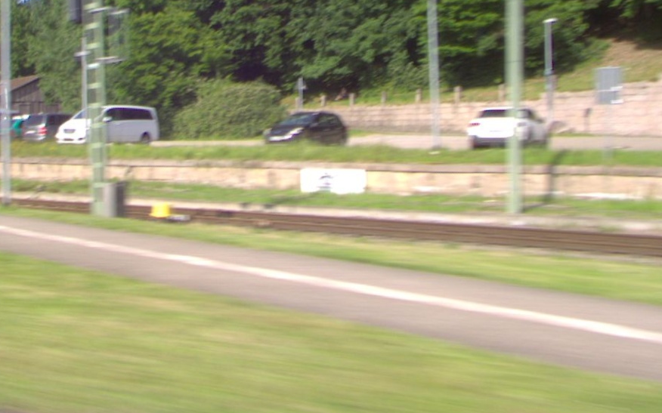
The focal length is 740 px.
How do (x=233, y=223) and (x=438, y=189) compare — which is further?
(x=438, y=189)

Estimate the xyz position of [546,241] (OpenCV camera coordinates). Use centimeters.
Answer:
(409, 61, 1548)

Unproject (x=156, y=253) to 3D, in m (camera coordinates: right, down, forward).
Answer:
(-2.28, 0.59, 9.49)

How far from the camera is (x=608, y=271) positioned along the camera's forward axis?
34.2ft

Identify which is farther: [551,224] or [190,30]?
[190,30]

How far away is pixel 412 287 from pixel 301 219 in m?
10.1

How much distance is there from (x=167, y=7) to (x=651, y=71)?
35.0 meters

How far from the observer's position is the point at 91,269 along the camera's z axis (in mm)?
8214

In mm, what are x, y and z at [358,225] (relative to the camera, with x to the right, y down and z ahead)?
(552, 389, 17097)

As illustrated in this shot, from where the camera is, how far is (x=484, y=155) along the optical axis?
22.4 meters

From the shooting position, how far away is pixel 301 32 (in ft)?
188

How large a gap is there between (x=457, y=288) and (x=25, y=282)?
171 inches

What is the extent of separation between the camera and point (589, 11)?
5285 centimetres

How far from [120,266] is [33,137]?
2558 centimetres

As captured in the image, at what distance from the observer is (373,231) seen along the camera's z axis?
15.4m

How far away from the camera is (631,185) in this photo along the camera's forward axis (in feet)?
66.1

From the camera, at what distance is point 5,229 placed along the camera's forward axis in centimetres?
1130

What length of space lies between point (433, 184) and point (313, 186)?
3.84 m

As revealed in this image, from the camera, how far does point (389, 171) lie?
74.6 feet

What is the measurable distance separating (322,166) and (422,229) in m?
7.63

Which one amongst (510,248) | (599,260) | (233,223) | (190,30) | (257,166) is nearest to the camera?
(599,260)

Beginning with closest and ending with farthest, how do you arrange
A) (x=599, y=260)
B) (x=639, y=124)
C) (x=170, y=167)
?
(x=599, y=260)
(x=170, y=167)
(x=639, y=124)

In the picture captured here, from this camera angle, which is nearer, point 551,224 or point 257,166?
point 551,224
